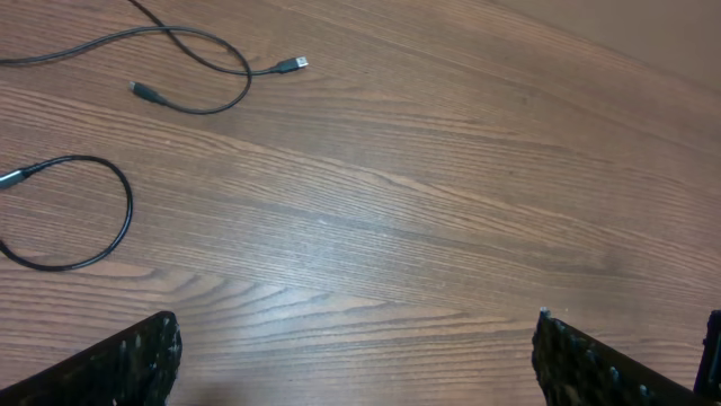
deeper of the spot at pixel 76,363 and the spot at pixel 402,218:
the spot at pixel 402,218
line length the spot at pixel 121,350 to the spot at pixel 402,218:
41.2 cm
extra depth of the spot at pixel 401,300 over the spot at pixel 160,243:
6.3 cm
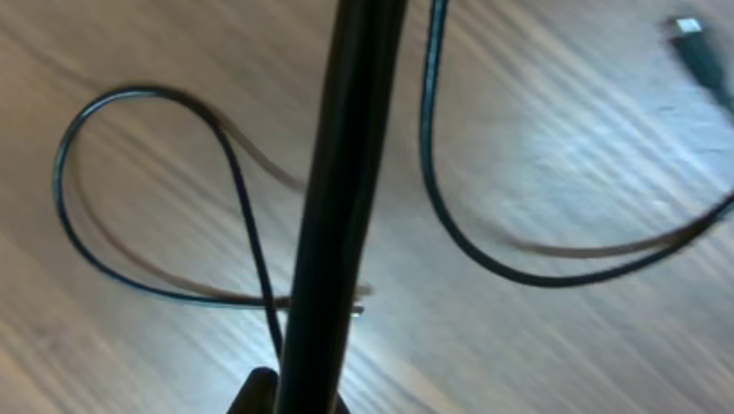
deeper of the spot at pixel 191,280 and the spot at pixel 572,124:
the spot at pixel 191,280
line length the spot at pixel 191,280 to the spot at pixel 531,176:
18.8 cm
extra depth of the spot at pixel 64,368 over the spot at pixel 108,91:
5.3 cm
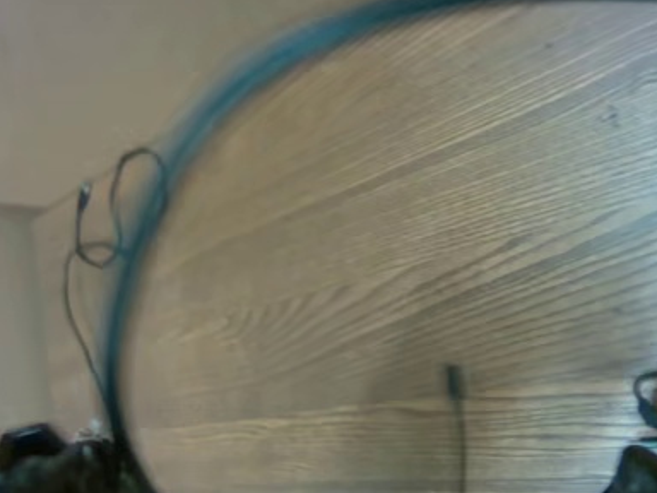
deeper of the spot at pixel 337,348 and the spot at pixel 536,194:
the spot at pixel 337,348
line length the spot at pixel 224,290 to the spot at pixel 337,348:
18.1 cm
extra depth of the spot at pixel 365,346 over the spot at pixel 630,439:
15.6 cm
